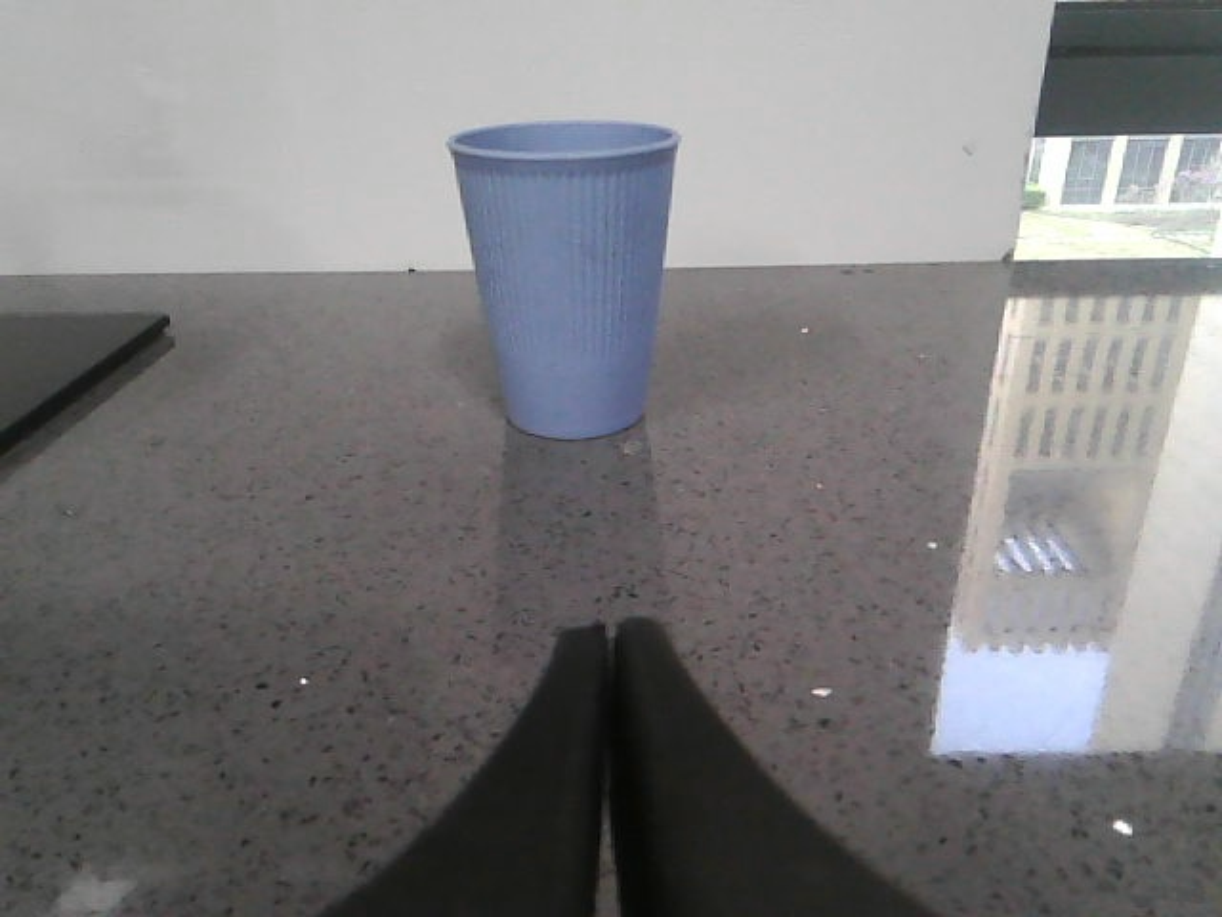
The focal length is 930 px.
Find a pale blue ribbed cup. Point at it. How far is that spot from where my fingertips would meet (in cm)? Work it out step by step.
Where the fingertips would meet: at (623, 692), depth ~ 11.7 cm
Pale blue ribbed cup: at (566, 279), depth ~ 31.1 cm
Ahead = object depth - fingertip depth = 31.1 - 11.7 = 19.4 cm
Right of the fingertips ~ -1.8 cm
Down from the fingertips ~ -8.5 cm
Straight-line distance = sqrt(ahead**2 + right**2 + down**2) = sqrt(19.4**2 + (-1.8)**2 + (-8.5)**2) = 21.3 cm
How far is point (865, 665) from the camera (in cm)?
23.7
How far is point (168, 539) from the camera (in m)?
0.296
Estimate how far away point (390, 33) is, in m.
0.513
